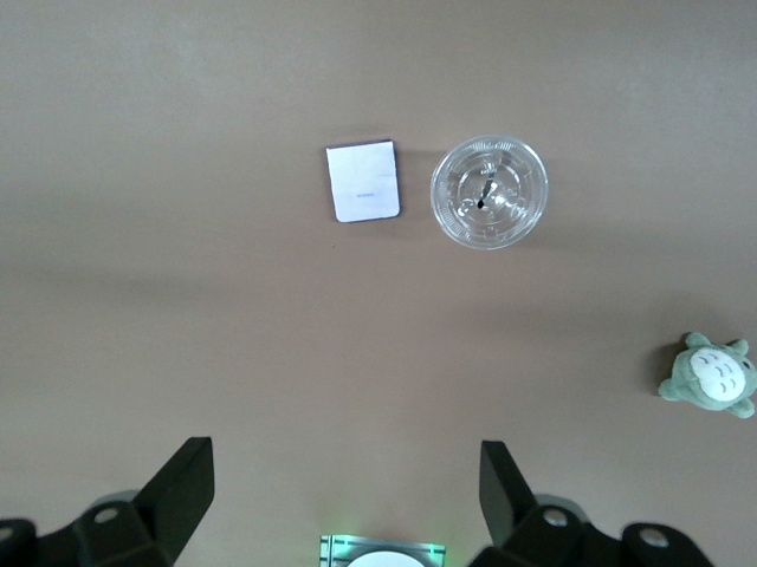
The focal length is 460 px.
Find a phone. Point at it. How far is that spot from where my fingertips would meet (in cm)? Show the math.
Where the fingertips would meet: pixel (351, 451), depth ~ 16.4 cm
Phone: pixel (363, 181), depth ~ 52.2 cm
Ahead = object depth - fingertip depth = 52.2 - 16.4 = 35.8 cm
Right of the fingertips ~ -0.9 cm
Down from the fingertips ~ -17.8 cm
Straight-line distance = sqrt(ahead**2 + right**2 + down**2) = sqrt(35.8**2 + (-0.9)**2 + (-17.8)**2) = 40.0 cm
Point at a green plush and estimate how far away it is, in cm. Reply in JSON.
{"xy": [710, 375], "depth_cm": 52.7}
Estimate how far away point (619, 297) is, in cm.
56.7
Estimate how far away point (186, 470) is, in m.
0.13
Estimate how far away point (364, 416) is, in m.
0.64
